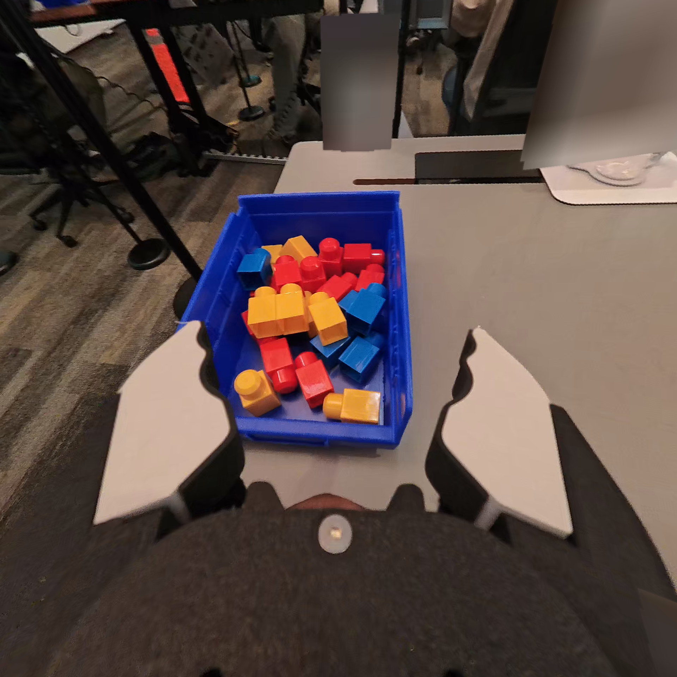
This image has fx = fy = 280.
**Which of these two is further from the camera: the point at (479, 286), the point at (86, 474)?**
The point at (479, 286)

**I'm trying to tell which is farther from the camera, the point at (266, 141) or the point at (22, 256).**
The point at (266, 141)

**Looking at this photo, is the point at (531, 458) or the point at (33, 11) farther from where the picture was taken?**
The point at (33, 11)

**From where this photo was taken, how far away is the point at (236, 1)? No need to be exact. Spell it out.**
One hundred thirty-two centimetres

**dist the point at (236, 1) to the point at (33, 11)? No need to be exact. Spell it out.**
One hundred two centimetres

